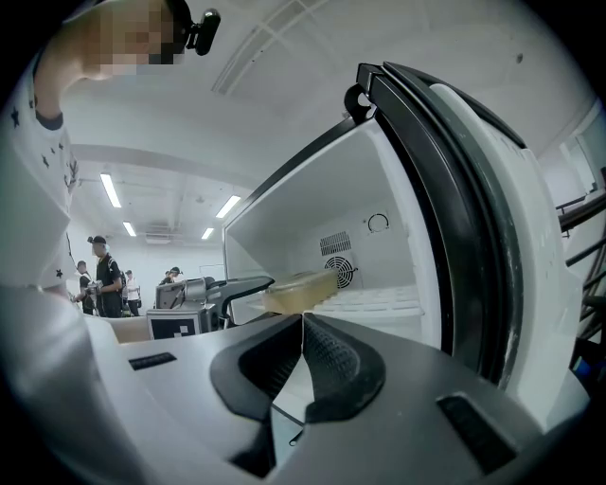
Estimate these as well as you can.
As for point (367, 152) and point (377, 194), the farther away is point (377, 194).
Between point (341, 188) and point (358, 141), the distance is 8.6 centimeters.
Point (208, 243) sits 461.0 centimeters from the camera.
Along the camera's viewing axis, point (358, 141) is 13.2 centimeters out.
